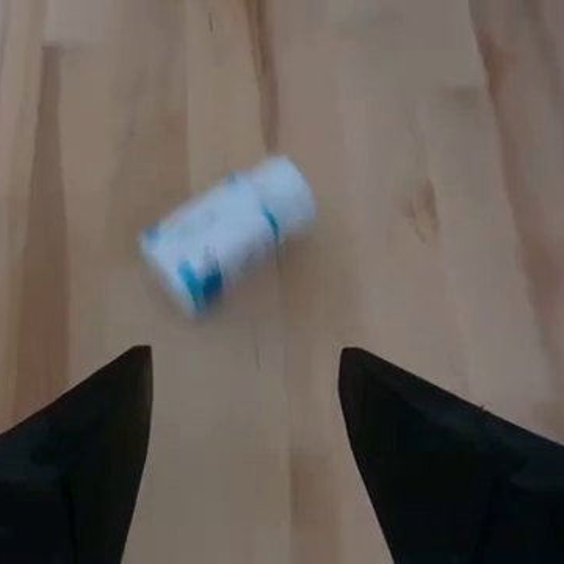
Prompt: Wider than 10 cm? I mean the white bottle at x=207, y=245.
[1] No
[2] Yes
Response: 1

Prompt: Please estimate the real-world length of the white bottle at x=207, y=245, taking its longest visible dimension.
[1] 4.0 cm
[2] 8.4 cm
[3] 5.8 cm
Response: 2

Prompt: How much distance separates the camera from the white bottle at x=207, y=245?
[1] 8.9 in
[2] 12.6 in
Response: 1

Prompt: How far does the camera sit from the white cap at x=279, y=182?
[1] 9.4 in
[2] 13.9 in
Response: 1

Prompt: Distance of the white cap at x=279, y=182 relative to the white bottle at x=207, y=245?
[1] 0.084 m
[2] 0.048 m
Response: 2

